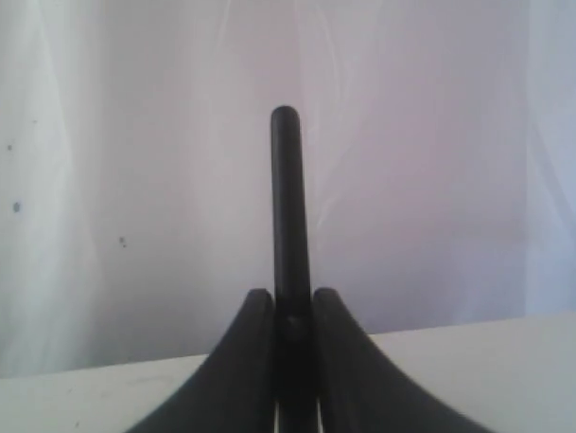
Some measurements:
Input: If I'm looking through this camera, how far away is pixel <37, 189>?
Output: 19.8 inches or so.
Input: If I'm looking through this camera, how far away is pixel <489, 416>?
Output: 14.8 inches or so.
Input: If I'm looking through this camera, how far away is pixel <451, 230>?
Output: 21.6 inches or so.
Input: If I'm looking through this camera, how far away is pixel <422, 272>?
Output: 22.2 inches or so.
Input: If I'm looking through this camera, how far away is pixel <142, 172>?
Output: 19.6 inches or so.
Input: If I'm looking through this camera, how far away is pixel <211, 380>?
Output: 3.1 inches or so.
